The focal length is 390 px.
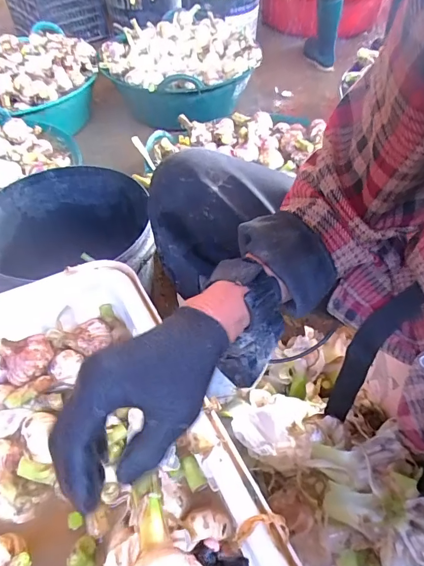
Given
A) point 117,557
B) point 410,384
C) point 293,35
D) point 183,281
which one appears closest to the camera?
point 117,557

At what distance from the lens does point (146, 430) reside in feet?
0.75

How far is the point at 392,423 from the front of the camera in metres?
0.52

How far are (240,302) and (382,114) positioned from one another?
15.5 cm

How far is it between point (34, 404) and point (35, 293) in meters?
0.13

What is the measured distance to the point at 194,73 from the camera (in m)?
1.19

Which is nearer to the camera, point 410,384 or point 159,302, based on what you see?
point 410,384

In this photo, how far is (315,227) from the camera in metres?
0.32

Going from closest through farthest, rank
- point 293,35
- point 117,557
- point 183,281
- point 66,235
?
point 117,557 < point 183,281 < point 66,235 < point 293,35

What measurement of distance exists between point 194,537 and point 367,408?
37.0 centimetres

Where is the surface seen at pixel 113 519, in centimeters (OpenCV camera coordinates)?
(-9.4, 22.6, 37.5)

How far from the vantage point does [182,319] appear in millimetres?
266

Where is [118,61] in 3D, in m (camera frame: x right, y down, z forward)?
(-0.305, -0.723, 1.275)

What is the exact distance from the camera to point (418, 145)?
23.3 centimetres

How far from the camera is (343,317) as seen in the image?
0.44 metres

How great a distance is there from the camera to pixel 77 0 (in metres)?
1.62

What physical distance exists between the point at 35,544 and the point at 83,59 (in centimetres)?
129.9

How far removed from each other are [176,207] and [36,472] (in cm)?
30.7

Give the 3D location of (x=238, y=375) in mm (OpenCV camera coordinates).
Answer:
(21, 73, 312)

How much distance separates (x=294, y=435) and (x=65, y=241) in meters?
0.59

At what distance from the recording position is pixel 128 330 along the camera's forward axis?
51.8 centimetres

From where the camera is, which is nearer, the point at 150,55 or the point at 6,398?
the point at 6,398

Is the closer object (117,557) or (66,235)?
(117,557)
